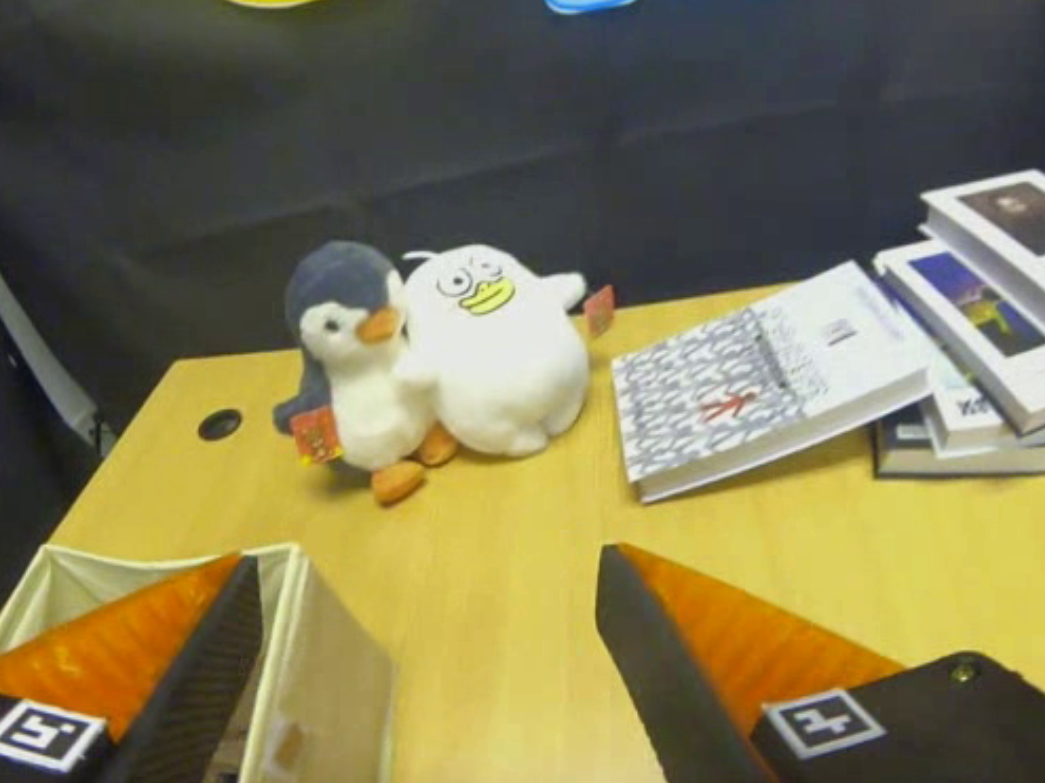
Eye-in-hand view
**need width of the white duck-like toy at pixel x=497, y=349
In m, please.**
0.155 m.

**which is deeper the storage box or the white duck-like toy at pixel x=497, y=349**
The white duck-like toy.

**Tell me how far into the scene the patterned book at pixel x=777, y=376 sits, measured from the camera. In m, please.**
0.494 m.

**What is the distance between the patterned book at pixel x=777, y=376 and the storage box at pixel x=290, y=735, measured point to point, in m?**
0.445 m.

